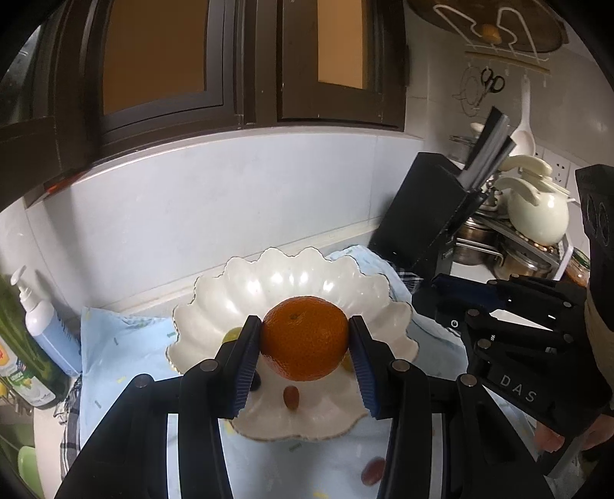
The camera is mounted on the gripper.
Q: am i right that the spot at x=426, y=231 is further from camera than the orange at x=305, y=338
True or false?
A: true
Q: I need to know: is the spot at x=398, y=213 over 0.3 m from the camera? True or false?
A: true
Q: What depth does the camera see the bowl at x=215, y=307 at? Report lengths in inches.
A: about 12.1 in
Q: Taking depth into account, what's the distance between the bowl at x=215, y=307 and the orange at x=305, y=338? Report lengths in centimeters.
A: about 24.2 cm
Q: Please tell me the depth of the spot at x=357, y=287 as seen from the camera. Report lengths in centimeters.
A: about 33.2 cm
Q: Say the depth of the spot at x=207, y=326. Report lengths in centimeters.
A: about 28.5 cm
